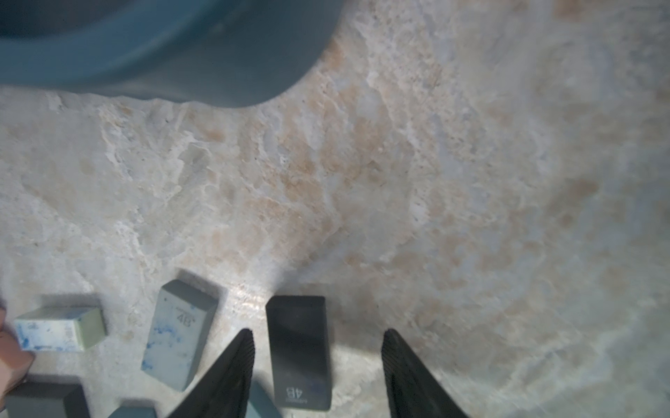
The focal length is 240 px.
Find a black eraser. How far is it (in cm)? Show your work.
Position in the image: (297, 318)
Edges: (270, 356), (329, 350)
Apparent span = √((329 − 270)² + (356 − 350)²) = 59 px
Physical span ≈ 2.6 cm
Depth = focal length × physical span / apparent span = 240 × 2.6 / 59 = 10.6 cm
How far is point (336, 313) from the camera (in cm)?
10.3
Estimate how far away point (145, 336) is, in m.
0.123
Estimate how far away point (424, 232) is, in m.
0.092
